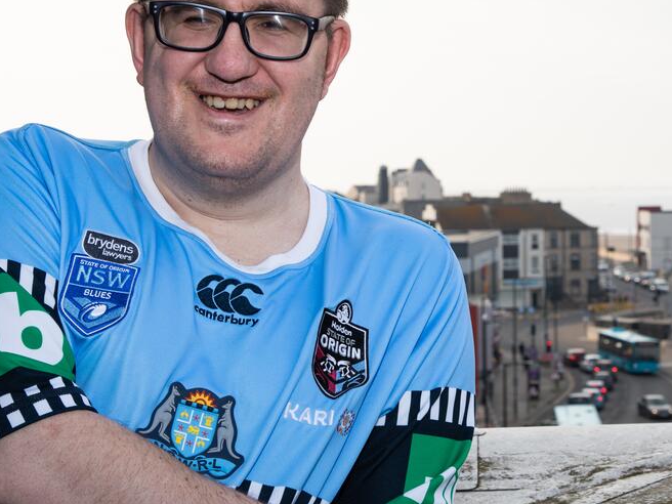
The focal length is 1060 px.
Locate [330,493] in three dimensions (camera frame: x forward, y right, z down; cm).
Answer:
(180, -1, 41)

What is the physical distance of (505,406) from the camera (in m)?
27.3

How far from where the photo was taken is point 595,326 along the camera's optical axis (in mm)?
44660

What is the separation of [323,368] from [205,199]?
0.35m

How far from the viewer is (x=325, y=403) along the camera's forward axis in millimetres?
1791

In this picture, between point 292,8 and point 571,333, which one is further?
point 571,333

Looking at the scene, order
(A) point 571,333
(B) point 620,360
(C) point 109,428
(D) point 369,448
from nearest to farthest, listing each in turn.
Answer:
(C) point 109,428, (D) point 369,448, (B) point 620,360, (A) point 571,333

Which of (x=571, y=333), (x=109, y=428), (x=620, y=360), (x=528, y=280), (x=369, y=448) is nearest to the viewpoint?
(x=109, y=428)

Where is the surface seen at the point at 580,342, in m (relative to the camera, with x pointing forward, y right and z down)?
(42.81, 10.00, 3.72)

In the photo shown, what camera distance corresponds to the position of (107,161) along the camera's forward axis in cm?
185

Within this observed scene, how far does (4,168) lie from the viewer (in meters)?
1.70

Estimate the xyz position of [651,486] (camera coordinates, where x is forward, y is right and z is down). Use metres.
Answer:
(3.06, 0.92, 0.69)

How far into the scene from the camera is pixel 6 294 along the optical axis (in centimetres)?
157

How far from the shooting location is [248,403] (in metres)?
1.73

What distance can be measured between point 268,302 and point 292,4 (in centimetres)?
50

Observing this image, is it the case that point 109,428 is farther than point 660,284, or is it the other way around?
point 660,284

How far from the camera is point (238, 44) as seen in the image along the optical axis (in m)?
1.73

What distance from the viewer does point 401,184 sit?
72253 mm

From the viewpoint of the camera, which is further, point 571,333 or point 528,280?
point 528,280

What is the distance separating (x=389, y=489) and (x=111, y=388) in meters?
0.48

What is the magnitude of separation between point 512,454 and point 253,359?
2.05 meters

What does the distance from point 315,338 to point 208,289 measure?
0.20 m

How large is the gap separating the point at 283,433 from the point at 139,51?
696 mm
